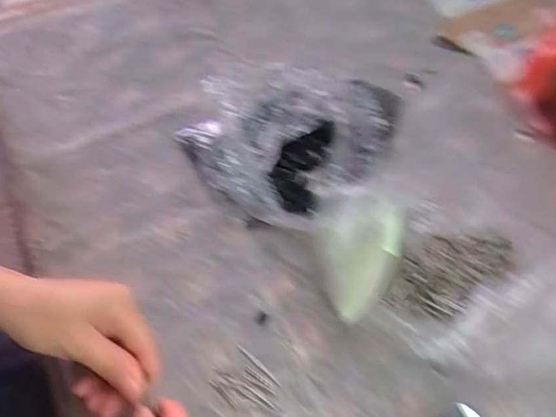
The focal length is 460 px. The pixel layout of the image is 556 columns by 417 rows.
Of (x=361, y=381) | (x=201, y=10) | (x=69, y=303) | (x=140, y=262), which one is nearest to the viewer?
(x=69, y=303)

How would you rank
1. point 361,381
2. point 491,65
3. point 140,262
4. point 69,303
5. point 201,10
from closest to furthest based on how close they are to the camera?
point 69,303 → point 361,381 → point 140,262 → point 491,65 → point 201,10

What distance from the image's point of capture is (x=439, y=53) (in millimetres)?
476

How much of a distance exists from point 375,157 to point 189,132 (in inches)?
6.56

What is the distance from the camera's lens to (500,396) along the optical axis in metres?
0.319

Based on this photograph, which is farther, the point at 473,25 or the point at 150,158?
the point at 473,25

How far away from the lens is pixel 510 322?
254 millimetres

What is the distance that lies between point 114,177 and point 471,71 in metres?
0.357

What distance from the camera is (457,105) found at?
0.428m

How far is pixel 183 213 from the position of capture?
1.263 feet

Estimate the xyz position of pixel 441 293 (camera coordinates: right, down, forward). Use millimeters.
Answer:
(121, 63, 339)

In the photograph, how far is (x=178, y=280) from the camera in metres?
0.358

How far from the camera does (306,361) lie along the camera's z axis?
0.336 meters

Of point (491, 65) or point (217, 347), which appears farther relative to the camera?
point (491, 65)

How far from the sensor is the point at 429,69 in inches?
17.94

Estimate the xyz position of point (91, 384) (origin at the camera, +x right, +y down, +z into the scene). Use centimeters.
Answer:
(-11.9, 11.2, 29.1)

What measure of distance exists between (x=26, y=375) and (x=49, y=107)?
243 millimetres

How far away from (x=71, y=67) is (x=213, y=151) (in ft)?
0.657

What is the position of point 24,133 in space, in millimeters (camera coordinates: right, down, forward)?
(-234, -69, 417)

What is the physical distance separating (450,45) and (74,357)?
0.444 meters

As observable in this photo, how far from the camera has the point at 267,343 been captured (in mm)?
341

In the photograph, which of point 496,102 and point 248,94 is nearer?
point 248,94
